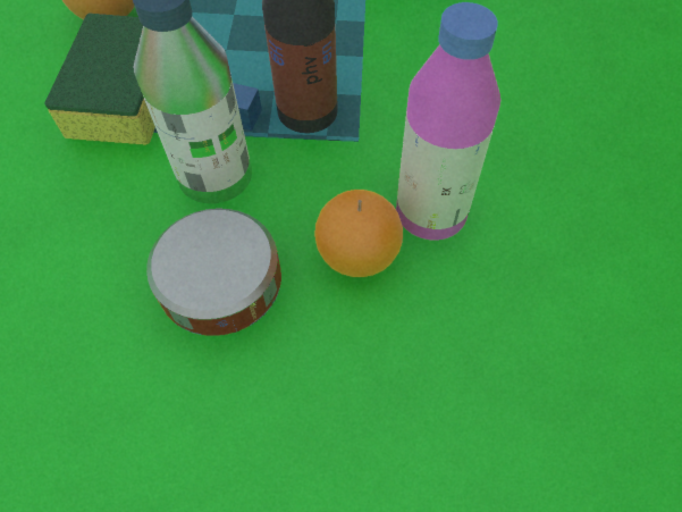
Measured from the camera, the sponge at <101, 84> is 48.2 centimetres away.
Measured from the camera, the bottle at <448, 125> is 34.9 centimetres away.
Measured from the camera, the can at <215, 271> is 40.2 centimetres away.
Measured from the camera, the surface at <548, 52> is 55.7 centimetres away.
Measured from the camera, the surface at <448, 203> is 41.3 centimetres away.
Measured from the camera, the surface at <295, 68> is 44.8 centimetres away.
